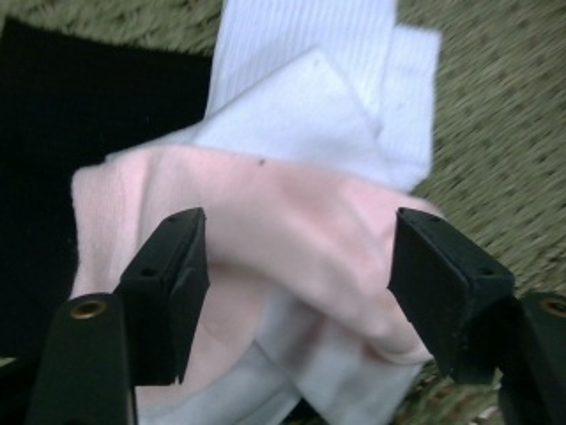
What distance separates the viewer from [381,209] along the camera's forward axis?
0.446 feet

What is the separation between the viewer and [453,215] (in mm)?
191

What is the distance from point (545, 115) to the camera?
0.207m

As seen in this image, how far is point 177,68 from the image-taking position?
15.2cm

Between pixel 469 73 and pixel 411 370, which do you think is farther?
pixel 469 73

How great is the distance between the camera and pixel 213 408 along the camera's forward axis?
0.130m

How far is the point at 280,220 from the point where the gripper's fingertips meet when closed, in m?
0.016

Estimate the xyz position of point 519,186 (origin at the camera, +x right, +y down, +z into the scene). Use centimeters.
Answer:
(12.1, -1.3, 20.2)

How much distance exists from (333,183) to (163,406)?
0.306ft

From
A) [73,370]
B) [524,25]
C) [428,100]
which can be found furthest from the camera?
[524,25]

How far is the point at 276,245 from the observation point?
12.9 centimetres

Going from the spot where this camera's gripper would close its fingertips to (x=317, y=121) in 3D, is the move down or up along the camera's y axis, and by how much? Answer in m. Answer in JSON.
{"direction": "up", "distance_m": 0.039}

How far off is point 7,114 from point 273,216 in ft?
0.332

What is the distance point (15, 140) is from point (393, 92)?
0.154 metres

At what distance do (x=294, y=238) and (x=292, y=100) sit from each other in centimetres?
4.8

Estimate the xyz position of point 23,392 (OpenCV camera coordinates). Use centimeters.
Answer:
(-4.3, 3.0, 6.1)

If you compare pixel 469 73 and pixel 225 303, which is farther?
pixel 469 73

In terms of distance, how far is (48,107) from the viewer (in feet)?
0.441

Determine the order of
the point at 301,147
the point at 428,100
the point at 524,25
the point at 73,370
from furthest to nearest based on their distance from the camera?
the point at 524,25 > the point at 428,100 > the point at 301,147 > the point at 73,370

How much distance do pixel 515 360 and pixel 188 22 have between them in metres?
0.159

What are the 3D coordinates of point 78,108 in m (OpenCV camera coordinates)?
(-0.076, -0.038, 0.138)

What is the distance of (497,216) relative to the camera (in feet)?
0.648

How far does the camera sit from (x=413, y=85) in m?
0.177

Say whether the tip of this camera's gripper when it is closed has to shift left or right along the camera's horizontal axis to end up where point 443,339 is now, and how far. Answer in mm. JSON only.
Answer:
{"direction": "right", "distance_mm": 28}

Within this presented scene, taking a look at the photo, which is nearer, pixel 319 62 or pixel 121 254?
pixel 121 254

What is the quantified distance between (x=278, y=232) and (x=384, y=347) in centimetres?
5.8

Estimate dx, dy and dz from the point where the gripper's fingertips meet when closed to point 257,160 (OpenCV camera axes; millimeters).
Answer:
(-13, -25, 16)
